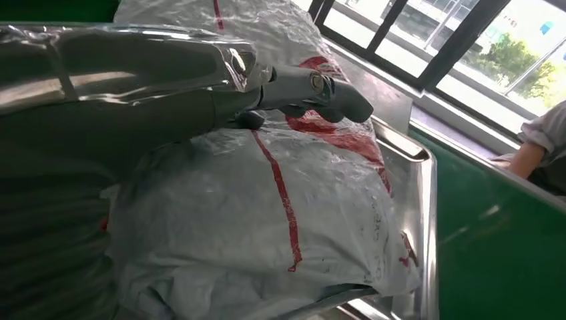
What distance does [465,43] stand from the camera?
1.79 metres

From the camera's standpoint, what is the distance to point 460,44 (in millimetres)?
1796
